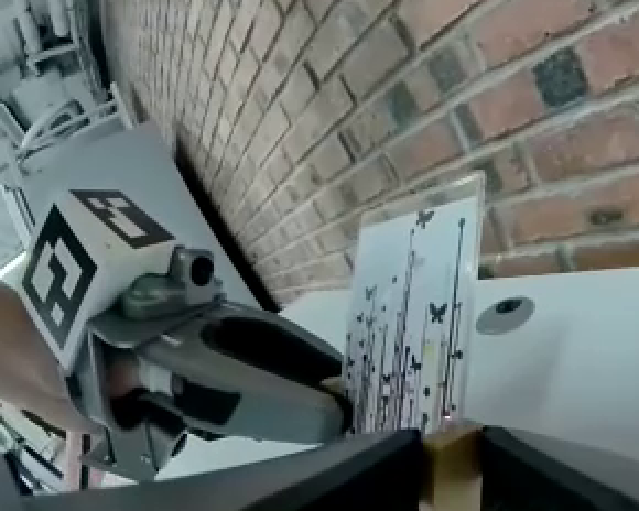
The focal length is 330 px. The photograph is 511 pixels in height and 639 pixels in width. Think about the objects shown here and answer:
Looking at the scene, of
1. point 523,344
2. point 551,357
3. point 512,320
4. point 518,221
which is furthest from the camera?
point 518,221

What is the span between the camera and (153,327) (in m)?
0.176

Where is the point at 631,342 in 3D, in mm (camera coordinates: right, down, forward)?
(190, 56, 142)

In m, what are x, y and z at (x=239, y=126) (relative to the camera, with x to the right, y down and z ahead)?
(-0.191, -0.286, 0.777)

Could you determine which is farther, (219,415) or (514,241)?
(514,241)

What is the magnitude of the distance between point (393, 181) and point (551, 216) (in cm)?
22.3

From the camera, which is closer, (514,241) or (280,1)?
(514,241)

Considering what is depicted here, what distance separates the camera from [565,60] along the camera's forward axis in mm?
192

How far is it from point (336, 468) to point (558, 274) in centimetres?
29.9

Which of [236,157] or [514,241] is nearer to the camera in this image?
[514,241]

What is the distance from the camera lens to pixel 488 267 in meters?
0.371

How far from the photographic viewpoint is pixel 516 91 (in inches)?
9.47

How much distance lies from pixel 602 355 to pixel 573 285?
4.07 inches

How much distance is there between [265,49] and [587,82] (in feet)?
1.655

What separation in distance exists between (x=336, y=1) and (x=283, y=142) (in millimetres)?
299

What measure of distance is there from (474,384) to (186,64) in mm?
1025

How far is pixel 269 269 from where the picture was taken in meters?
1.171

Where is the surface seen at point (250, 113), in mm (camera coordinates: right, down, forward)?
(-152, -286, 699)

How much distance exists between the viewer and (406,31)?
0.308 metres

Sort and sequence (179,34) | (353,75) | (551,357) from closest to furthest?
(551,357) → (353,75) → (179,34)

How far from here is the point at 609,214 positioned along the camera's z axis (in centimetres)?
21.3

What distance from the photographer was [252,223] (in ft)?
3.477

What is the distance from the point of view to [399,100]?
1.186 feet
